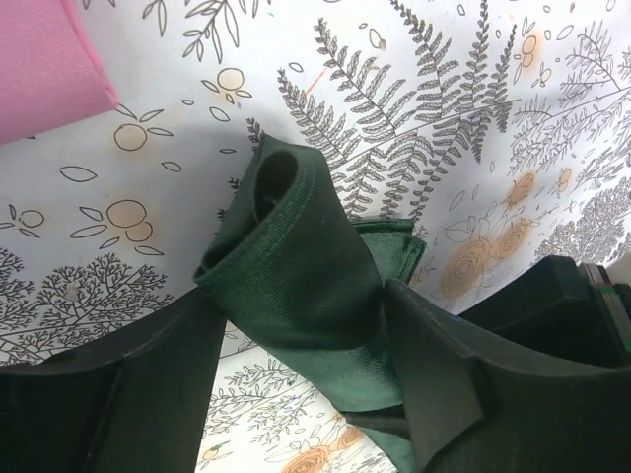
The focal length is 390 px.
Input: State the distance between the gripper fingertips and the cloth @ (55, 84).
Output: About 0.100 m.
